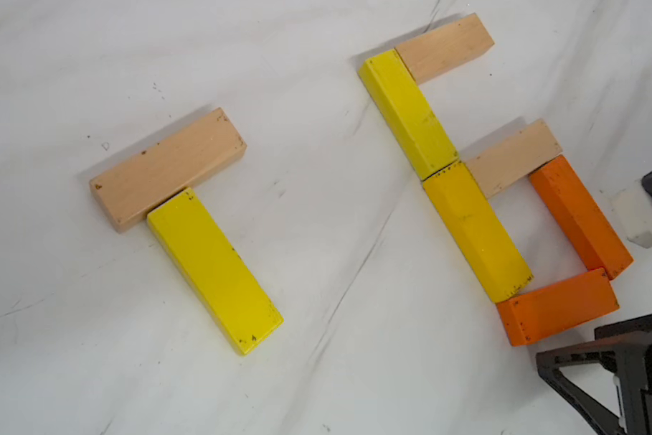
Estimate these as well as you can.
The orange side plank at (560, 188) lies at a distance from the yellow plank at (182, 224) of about 27.5 cm.
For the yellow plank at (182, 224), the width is 3.0 cm.
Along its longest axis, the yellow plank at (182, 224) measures 8.9 cm.
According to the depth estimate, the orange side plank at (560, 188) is 35.4 cm from the camera.
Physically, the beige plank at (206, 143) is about 8.8 cm in length.
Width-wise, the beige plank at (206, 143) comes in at 2.9 cm.
